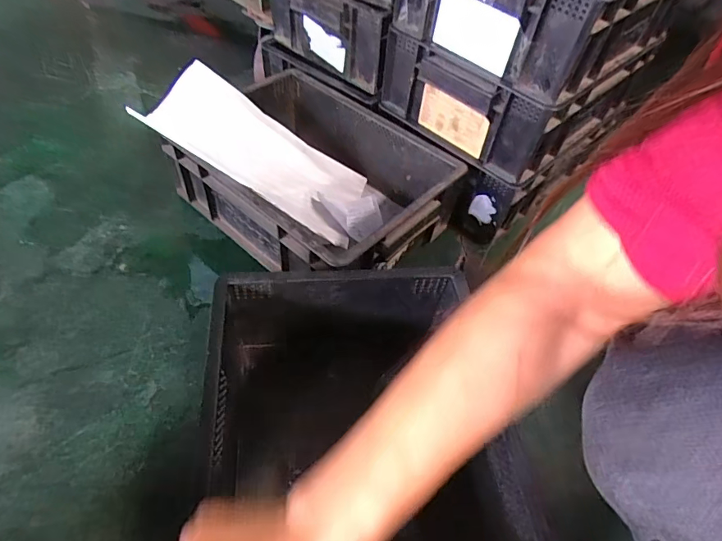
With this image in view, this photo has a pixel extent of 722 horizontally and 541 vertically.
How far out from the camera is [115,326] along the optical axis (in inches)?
21.07

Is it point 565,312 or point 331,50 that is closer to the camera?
point 565,312

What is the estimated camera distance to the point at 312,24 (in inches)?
26.63

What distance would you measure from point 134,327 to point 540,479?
48.2cm

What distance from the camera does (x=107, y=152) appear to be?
0.731 metres

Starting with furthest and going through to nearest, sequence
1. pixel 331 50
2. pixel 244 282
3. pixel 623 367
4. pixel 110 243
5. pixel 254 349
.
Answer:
pixel 331 50 > pixel 110 243 > pixel 254 349 > pixel 244 282 > pixel 623 367

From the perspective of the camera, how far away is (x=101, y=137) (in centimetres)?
75.8

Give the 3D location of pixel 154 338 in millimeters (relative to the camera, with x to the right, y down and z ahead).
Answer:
(-238, 79, 528)

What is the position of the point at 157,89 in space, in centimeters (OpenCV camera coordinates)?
(-38.7, -34.5, 87.4)

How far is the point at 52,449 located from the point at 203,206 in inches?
13.61

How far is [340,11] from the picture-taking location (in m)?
0.626

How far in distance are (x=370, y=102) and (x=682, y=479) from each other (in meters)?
0.607

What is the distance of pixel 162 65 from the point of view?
1.049 metres

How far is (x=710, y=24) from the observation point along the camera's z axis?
1.401 meters

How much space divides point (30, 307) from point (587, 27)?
67.5 centimetres

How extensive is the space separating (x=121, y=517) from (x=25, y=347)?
23.0cm

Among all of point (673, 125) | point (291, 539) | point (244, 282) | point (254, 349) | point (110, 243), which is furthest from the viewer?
point (110, 243)

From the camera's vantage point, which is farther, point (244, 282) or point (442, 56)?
point (442, 56)

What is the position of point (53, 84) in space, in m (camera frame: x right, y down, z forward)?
(-0.563, -0.342, 0.840)

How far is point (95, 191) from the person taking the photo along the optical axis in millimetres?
675

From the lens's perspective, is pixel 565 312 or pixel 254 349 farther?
pixel 254 349

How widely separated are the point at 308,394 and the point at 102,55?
83.4cm

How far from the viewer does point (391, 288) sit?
472 mm
